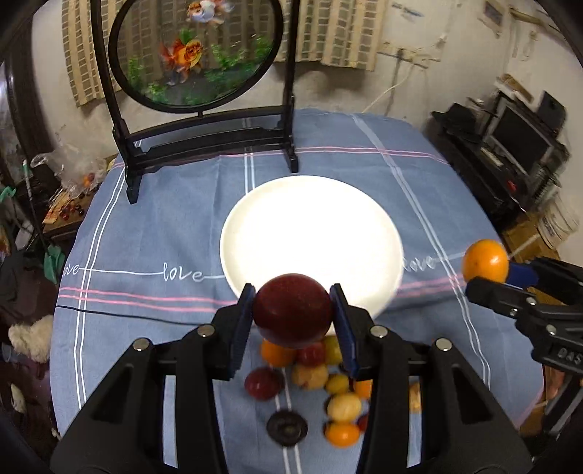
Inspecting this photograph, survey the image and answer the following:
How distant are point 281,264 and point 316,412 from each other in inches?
7.90

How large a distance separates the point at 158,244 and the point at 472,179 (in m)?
1.257

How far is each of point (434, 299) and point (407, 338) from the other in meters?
0.081

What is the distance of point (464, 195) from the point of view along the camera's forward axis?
0.424 metres

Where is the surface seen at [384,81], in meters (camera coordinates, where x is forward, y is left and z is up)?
(0.891, -0.484, 0.774)

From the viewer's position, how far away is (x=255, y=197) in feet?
1.125

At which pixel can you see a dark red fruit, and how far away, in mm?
(292, 310), 96 mm

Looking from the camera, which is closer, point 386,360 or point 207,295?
point 386,360

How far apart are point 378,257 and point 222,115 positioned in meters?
0.367

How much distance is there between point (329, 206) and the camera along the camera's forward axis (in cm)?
36.4

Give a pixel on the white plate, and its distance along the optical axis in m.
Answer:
(255, 219), 0.336 m

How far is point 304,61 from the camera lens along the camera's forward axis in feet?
2.652

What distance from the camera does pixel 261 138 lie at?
432 millimetres

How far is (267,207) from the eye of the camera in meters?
0.349

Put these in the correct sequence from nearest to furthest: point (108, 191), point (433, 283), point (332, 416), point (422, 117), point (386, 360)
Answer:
point (386, 360) → point (332, 416) → point (433, 283) → point (108, 191) → point (422, 117)

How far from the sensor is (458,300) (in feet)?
0.904

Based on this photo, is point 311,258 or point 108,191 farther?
point 108,191

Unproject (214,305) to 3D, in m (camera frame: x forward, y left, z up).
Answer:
(0.261, 0.097, -0.094)

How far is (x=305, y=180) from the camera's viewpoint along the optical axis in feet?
1.216
